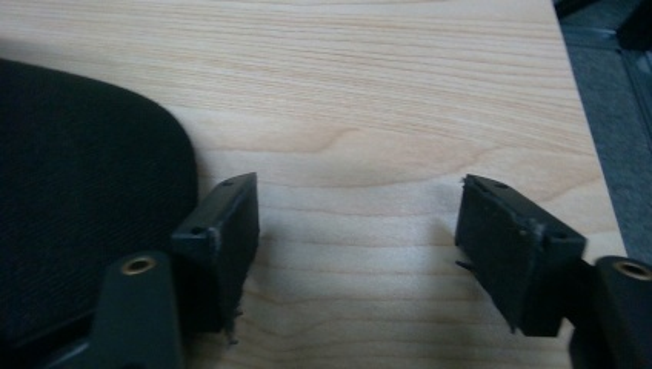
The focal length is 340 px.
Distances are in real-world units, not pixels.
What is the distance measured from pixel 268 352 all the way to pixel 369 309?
0.036m

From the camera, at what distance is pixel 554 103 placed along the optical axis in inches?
5.57

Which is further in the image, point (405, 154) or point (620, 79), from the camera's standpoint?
point (620, 79)

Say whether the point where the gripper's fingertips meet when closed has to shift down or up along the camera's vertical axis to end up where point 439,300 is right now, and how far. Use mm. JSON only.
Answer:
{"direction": "down", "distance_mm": 33}

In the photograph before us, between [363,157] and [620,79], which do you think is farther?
[620,79]

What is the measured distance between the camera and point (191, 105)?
150mm

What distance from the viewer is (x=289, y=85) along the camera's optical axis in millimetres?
154

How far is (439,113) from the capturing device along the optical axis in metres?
0.142

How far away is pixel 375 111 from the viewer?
0.474 feet

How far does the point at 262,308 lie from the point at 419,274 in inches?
2.17

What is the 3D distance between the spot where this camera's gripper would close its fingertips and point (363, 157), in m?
0.030

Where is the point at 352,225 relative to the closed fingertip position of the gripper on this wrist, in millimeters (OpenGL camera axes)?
(1, -9, -12)

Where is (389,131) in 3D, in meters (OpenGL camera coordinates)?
(0.027, 0.022, -0.140)

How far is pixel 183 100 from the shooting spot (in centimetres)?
15.2

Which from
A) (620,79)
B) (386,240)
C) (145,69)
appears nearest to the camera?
(386,240)

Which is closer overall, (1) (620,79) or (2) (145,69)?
(2) (145,69)

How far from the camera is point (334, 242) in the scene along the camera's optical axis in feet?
0.400

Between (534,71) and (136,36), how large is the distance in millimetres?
194

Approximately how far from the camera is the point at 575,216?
11.9cm

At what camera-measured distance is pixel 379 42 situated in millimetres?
162

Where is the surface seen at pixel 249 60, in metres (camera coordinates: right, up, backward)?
(-0.036, 0.059, -0.161)

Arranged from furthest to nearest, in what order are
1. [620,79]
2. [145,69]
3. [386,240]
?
[620,79]
[145,69]
[386,240]

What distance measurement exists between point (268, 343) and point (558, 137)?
0.136 m

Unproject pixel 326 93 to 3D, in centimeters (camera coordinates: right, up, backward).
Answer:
(0.1, 4.1, -15.0)

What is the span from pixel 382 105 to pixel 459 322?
9.0cm

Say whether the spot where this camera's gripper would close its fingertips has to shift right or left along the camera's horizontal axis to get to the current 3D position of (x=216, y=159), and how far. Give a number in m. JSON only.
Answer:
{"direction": "left", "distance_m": 0.054}

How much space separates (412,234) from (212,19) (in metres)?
0.147
